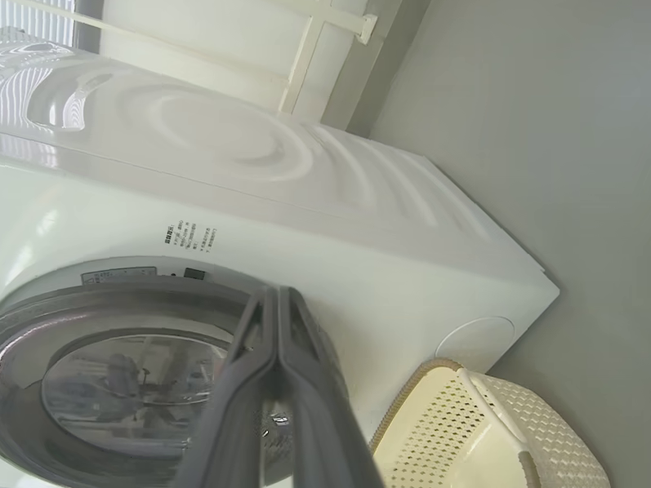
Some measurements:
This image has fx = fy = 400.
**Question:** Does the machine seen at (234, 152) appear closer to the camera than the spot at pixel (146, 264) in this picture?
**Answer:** No.

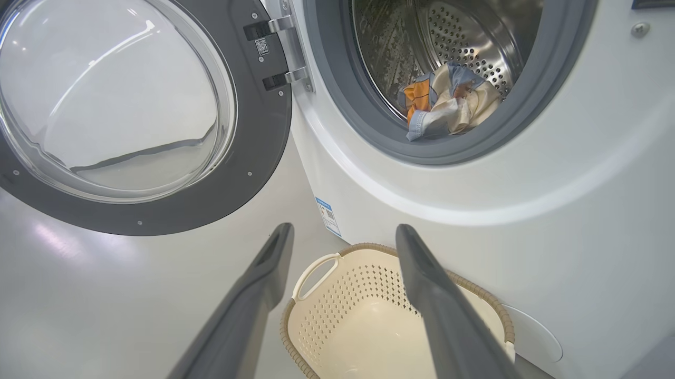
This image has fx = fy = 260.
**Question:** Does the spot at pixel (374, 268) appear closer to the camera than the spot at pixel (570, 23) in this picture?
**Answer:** No.

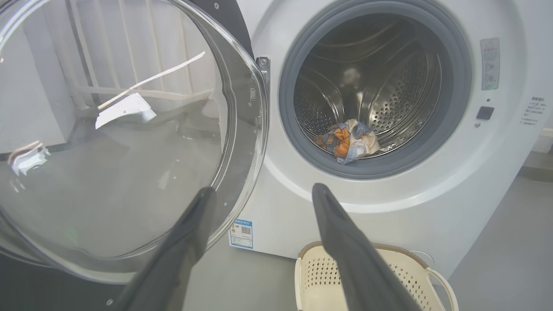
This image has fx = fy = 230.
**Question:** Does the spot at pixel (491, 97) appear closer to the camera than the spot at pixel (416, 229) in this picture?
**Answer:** Yes.

